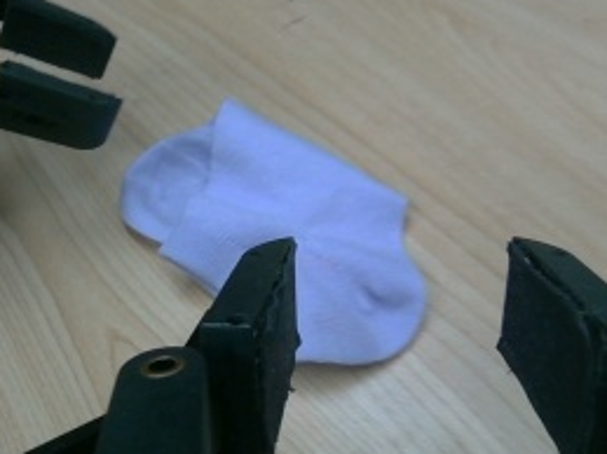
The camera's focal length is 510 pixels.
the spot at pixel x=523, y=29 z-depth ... 268 mm
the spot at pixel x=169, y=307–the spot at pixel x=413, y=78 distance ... 161 mm
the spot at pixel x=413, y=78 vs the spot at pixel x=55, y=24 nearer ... the spot at pixel x=55, y=24
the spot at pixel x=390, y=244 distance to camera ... 191 mm
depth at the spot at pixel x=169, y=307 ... 195 mm
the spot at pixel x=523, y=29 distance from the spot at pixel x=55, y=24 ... 226 mm
